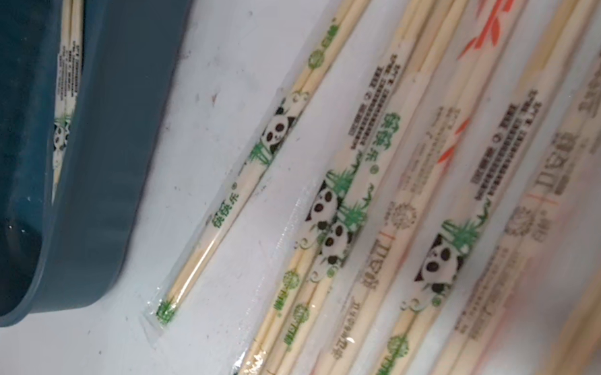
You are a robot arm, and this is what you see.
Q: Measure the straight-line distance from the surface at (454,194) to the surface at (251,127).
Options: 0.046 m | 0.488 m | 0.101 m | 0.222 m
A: 0.101 m
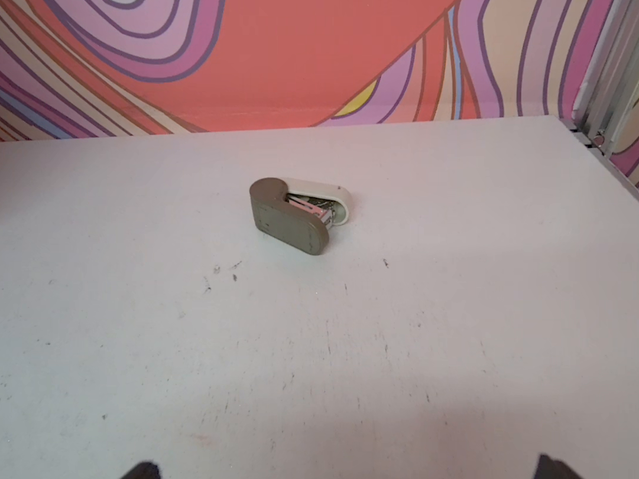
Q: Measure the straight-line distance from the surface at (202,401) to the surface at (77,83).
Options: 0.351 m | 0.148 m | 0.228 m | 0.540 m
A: 0.351 m
